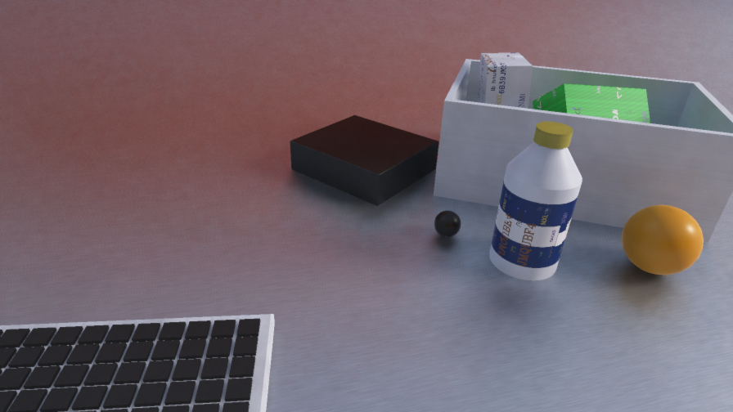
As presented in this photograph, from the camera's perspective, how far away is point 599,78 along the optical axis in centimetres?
64.8

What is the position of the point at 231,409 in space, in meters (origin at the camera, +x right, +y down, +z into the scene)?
(-0.087, 0.130, 0.308)

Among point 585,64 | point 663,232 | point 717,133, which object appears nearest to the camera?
point 663,232

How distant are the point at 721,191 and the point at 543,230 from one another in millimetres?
218

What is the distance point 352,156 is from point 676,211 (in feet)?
1.111

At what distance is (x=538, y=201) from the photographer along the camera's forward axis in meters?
0.413

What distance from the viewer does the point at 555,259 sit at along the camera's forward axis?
0.451 meters

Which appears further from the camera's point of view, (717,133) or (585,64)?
(585,64)

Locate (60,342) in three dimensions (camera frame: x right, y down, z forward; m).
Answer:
(-0.223, 0.100, 0.352)

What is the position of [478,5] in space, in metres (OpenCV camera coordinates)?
(0.459, -0.820, 1.965)

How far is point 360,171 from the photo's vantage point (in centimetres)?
55.9

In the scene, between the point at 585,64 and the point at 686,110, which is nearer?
the point at 686,110

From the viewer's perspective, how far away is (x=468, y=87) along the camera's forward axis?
70.6cm

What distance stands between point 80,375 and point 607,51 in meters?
1.405

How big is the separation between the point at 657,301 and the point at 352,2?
178.6cm

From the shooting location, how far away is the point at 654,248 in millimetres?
437

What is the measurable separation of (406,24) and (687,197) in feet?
3.973

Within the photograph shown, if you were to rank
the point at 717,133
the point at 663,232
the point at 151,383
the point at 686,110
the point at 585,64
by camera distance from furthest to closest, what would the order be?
1. the point at 585,64
2. the point at 686,110
3. the point at 717,133
4. the point at 663,232
5. the point at 151,383

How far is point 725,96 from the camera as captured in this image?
38.55 inches

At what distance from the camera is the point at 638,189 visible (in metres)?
0.514

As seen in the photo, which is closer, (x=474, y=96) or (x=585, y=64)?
(x=474, y=96)

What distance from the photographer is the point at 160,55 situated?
3.710 ft

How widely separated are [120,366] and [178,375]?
4.3 centimetres
